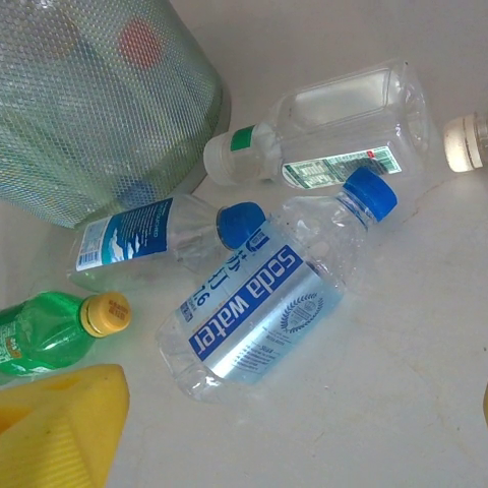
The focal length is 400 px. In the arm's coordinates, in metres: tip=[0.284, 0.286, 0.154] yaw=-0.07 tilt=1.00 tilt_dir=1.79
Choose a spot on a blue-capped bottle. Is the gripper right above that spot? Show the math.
Blue-capped bottle: at (284, 280)
Where the gripper would land: (413, 420)
Error right in the image ~ -0.050 m
Error up in the image ~ 0.066 m
Image right, in the arm's axes = (cos(yaw), sin(yaw)) = (cos(-0.07), sin(-0.07)) = (0.998, -0.070)
Image up, in the arm's axes = (-sin(yaw), cos(yaw)) = (0.070, 0.998)
Move = error right * image right + error up * image up = -0.050 * (0.998, -0.070) + 0.066 * (0.070, 0.998) = (-0.045, 0.069) m
Goal = tip + move = (0.284, 0.286) + (-0.045, 0.069) = (0.239, 0.355) m
Length of the move = sqrt((-0.045)**2 + 0.069**2) = 0.082 m
Lined up (within 0.02 m)? 0.082 >= 0.02, so no
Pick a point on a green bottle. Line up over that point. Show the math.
Green bottle: at (44, 334)
Where the gripper would land: (413, 420)
Error right in the image ~ -0.242 m
Error up in the image ~ 0.055 m
Image right, in the arm's axes = (cos(yaw), sin(yaw)) = (cos(-0.07), sin(-0.07)) = (0.998, -0.070)
Image up, in the arm's axes = (-sin(yaw), cos(yaw)) = (0.070, 0.998)
Move = error right * image right + error up * image up = -0.242 * (0.998, -0.070) + 0.055 * (0.070, 0.998) = (-0.238, 0.072) m
Goal = tip + move = (0.284, 0.286) + (-0.238, 0.072) = (0.046, 0.358) m
Length of the move = sqrt((-0.238)**2 + 0.072**2) = 0.249 m
Lined up to begin with (within 0.02 m)? 0.249 >= 0.02, so no
